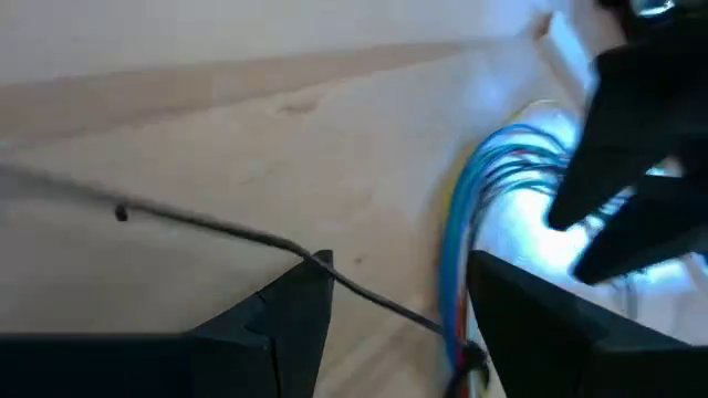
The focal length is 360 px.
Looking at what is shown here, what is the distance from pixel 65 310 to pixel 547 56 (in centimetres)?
30.7

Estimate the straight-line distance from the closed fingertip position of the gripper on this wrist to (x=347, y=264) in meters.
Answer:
0.015

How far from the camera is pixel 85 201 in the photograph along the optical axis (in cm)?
8.0

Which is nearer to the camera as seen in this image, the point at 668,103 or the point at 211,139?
the point at 211,139

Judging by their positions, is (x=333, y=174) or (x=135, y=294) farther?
(x=333, y=174)

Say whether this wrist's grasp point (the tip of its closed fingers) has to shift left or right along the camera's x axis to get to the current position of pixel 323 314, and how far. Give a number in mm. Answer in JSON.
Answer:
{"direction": "left", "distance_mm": 19}

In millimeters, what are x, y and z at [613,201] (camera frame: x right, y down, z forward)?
(89, 0, 123)

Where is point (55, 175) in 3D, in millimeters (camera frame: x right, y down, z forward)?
(-66, -6, 78)

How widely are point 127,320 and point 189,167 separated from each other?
1.56 inches

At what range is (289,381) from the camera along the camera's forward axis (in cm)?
6.3

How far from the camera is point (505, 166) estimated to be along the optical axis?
0.188 meters

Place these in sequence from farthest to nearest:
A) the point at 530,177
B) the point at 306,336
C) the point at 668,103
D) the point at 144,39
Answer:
the point at 530,177 > the point at 668,103 > the point at 144,39 > the point at 306,336

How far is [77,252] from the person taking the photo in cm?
7.7

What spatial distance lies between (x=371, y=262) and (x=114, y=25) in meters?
0.100

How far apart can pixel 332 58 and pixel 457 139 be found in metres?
0.072

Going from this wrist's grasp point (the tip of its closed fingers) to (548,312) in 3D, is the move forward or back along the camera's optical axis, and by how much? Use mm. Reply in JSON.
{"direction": "back", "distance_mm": 44}

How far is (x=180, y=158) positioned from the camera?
94mm

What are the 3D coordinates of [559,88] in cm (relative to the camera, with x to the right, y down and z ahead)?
(15.0, -8.4, 26.3)

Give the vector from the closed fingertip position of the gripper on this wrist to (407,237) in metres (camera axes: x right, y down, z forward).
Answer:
(0.009, -0.006, 0.027)

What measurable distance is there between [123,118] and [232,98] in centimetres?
3.0

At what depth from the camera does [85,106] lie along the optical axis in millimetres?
84

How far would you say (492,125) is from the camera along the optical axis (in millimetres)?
193

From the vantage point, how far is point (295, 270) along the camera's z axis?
86 millimetres

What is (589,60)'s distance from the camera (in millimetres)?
315

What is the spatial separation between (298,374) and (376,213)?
7.0 centimetres

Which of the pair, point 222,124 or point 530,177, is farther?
point 530,177

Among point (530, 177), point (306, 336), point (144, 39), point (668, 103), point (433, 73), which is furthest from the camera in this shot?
point (530, 177)
